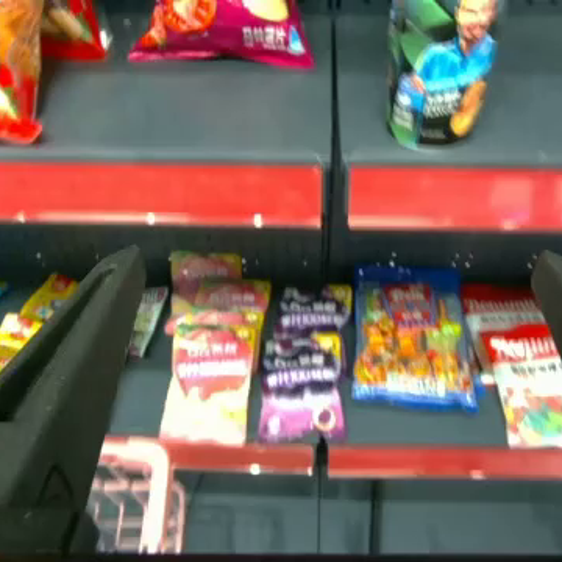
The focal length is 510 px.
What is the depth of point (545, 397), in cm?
63.9
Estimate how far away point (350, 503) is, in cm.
98.3
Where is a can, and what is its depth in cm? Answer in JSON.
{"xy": [441, 44], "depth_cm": 30.0}
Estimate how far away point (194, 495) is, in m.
0.987
